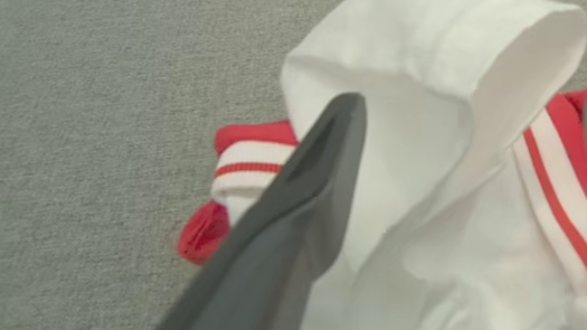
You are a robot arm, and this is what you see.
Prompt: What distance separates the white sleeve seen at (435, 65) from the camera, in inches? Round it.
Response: Somewhere near 4in.

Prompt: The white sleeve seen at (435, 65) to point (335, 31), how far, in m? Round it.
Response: It's about 0.05m.

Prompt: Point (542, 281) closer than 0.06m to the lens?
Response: No.

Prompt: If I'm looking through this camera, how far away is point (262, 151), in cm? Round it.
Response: Roughly 15cm from the viewpoint.

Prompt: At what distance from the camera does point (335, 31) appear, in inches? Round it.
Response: Roughly 6in from the viewpoint.

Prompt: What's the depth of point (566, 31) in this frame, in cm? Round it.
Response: Roughly 10cm from the viewpoint.

